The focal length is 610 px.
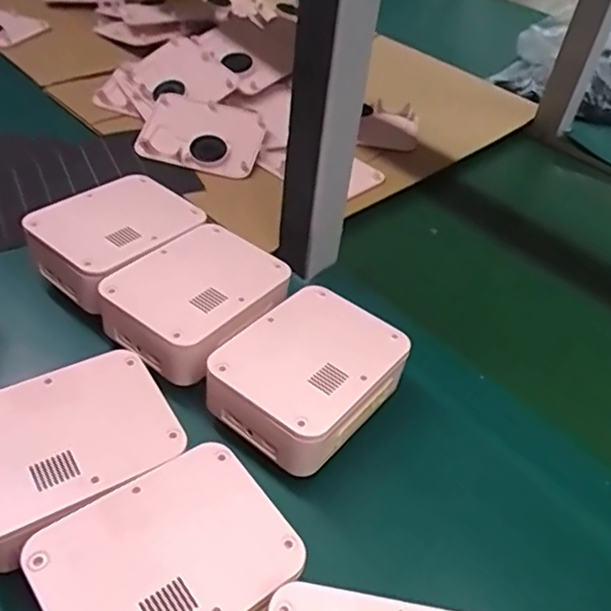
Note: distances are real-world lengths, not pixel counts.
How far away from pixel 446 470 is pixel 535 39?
0.701m

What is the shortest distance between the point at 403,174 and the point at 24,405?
47.0 centimetres

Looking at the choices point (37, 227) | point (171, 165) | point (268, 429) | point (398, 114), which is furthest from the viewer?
point (398, 114)

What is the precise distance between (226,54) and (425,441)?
0.530 meters

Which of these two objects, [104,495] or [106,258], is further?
[106,258]

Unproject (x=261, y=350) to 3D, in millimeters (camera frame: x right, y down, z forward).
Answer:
(-30, 31, 424)

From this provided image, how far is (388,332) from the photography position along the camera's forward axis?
448 mm

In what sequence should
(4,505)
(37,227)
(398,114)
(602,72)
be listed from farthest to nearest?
(602,72) > (398,114) > (37,227) > (4,505)

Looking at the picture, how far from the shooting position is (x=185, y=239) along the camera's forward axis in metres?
0.509

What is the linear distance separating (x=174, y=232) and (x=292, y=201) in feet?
0.333

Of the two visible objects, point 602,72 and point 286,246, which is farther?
point 602,72

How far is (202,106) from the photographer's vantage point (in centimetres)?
67.4

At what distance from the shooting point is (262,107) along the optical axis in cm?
70.3

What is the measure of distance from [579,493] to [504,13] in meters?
1.070

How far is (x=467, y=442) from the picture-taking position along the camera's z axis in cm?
43.7

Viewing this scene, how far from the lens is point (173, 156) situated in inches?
24.83

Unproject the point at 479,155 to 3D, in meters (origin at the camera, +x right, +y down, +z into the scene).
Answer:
(0.208, -0.179, 0.732)

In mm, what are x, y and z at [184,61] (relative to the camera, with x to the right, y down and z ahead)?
(-141, -285, 716)

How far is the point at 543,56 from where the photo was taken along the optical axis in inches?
34.92

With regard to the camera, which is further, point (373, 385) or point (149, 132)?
point (149, 132)

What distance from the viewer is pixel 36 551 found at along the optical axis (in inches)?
12.51

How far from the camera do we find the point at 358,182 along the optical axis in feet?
2.075

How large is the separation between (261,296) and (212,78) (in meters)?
0.345
